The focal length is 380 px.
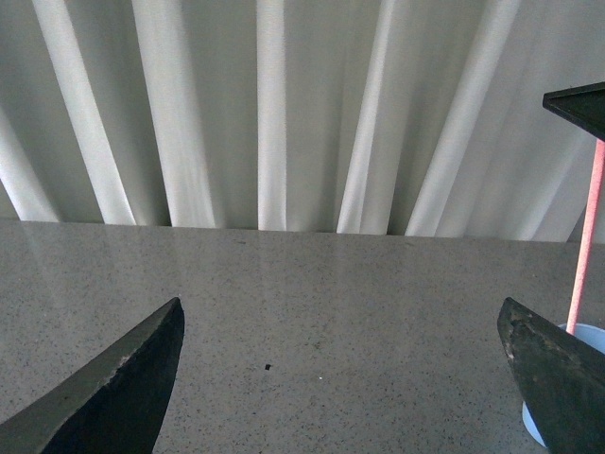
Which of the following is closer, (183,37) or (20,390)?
(20,390)

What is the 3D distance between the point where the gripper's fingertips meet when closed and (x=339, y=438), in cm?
30.4

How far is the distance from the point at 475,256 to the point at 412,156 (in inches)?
7.49

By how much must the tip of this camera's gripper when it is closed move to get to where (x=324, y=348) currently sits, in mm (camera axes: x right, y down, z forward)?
(17, 114, 340)

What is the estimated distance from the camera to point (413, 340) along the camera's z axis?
454mm

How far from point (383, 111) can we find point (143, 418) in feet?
1.666

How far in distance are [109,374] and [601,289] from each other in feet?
2.204

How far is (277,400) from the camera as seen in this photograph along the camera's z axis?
0.384 meters

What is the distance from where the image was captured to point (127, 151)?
0.585 m

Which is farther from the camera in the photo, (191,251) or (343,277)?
(191,251)

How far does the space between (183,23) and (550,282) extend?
624 millimetres

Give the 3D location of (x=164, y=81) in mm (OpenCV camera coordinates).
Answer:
(-186, -204, 507)

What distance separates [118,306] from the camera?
49.2 cm

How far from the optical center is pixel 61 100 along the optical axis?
56.2 centimetres

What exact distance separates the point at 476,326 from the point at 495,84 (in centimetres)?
32.2

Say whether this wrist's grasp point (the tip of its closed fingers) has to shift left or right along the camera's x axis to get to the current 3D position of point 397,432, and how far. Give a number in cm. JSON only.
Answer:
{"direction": "right", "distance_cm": 8.2}

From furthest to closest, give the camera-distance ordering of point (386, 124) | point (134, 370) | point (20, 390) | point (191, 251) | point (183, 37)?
1. point (191, 251)
2. point (386, 124)
3. point (183, 37)
4. point (20, 390)
5. point (134, 370)

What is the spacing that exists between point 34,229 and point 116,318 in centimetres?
31.2

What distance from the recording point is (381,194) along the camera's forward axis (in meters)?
0.608

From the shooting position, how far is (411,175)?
61.5 centimetres

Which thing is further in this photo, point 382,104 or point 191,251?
point 191,251

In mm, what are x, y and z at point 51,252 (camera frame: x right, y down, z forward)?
(-399, 31, 595)

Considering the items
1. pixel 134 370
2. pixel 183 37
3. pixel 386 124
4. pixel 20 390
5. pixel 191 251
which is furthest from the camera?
pixel 191 251

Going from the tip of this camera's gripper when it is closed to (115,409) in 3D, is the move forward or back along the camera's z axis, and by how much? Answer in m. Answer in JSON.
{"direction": "back", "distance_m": 0.033}

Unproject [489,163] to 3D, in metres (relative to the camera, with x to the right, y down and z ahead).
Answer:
(0.288, -0.107, 0.577)

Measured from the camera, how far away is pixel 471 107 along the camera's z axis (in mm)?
501

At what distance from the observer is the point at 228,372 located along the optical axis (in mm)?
411
